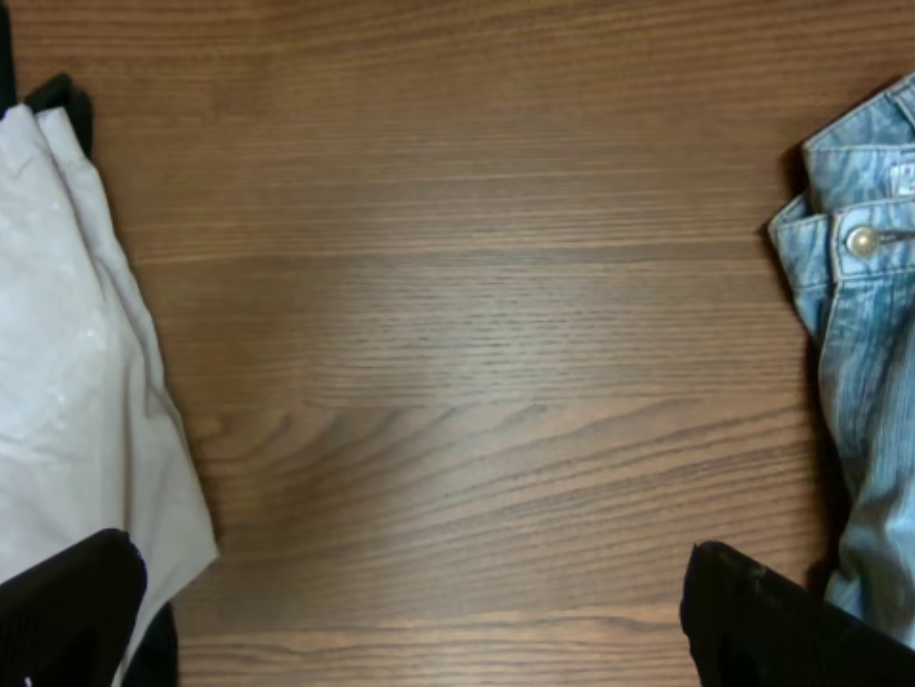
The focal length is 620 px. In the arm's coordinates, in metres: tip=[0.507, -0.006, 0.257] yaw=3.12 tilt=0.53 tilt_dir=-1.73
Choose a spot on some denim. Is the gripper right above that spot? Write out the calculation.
Denim: pixel (910, 302)
Where the gripper would land: (373, 434)
Offset right in the image ~ 0.296 m
Offset up in the image ~ 0.076 m
Image right, in the arm's axes = (cos(yaw), sin(yaw)) = (cos(3.12), sin(3.12)) = (-1.000, 0.022)
Image up, in the arm's axes = (-sin(yaw), cos(yaw)) = (-0.022, -1.000)
Move = offset right * image right + offset up * image up = 0.296 * (-1.000, 0.022) + 0.076 * (-0.022, -1.000) = (-0.298, -0.069) m
Goal = tip + move = (0.507, -0.006) + (-0.298, -0.069) = (0.209, -0.075) m
Distance to move = sqrt((-0.298)**2 + (-0.069)**2) = 0.306 m
Lined up (within 0.02 m)? 0.306 >= 0.02, so no
